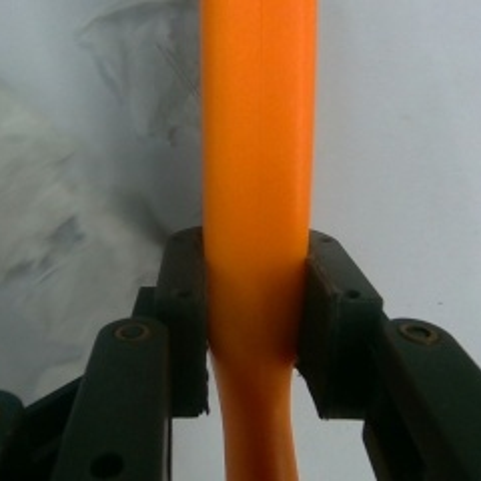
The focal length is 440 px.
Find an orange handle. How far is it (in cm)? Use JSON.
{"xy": [259, 33], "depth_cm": 7.8}
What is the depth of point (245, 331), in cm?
9.1
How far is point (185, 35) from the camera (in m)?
0.14
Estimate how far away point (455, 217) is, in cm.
18.5
